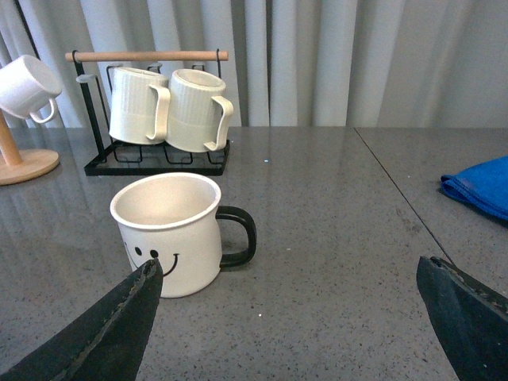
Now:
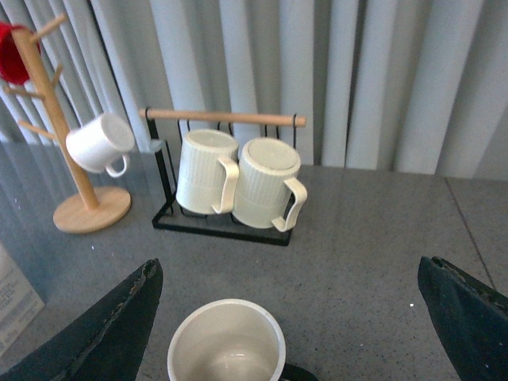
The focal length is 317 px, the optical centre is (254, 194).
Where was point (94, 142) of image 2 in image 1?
[17, 82]
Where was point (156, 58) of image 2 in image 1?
[80, 25]
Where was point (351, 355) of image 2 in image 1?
[284, 233]
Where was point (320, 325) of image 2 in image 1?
[255, 218]
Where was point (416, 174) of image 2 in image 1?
[330, 126]
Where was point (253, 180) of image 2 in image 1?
[184, 98]
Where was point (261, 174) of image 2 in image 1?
[190, 89]
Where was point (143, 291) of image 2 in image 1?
on the gripper
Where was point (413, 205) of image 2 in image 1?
[329, 144]
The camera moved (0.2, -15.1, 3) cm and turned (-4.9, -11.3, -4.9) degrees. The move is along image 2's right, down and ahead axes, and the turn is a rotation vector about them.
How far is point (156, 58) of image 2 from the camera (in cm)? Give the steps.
Match in image 1: (80, 25)
Lens distortion: small
With the camera's turn undone = (80, 25) rotated by (4.9, 11.3, 4.9) degrees = (163, -8)
Parallax in y = -8 − 58 = -66 px
Pixels from centre = -8 − 194 = -202 px
Depth = (focal length × move down − pixels from centre × move ahead) / parallax = (317 × (-15.1) − (-202) × 3) / (-66) = (-4786.7 − (-606)) / (-66) = -4180.7 / (-66) = 63.3 cm
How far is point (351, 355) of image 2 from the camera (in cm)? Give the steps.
Match in image 1: (284, 233)
Lens distortion: small
With the camera's turn undone = (284, 233) rotated by (4.9, 11.3, 4.9) degrees = (346, 212)
Parallax in y = 212 − 355 = -143 px
Pixels from centre = 212 − 194 = 18 px
Depth = (focal length × move down − pixels from centre × move ahead) / parallax = (317 × (-15.1) − 18 × 3) / (-143) = (-4786.7 − 54) / (-143) = -4840.7 / (-143) = 33.9 cm
